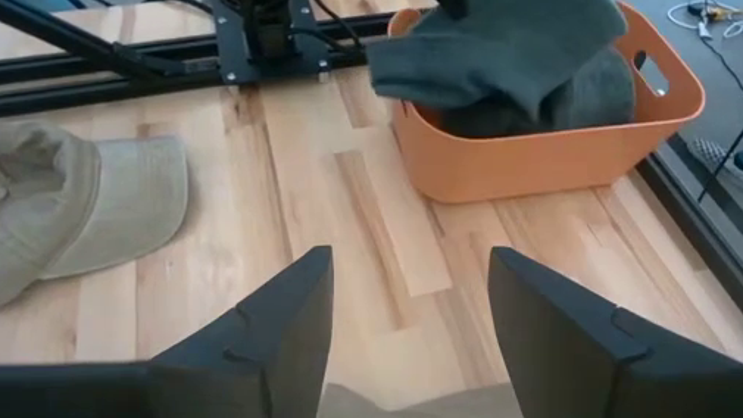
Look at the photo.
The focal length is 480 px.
side offset from the fingertips to the orange bin at (465,169) (inches; positive means left) ... -2.9
gripper lateral delta to the tan hat at (89,197) (inches; positive means left) ... 10.0
the orange bin at (465,169) forward distance from tips along the gripper's axis (inches) ... 12.1
fingertip plane to the tan hat at (89,197) (inches) ... 11.1
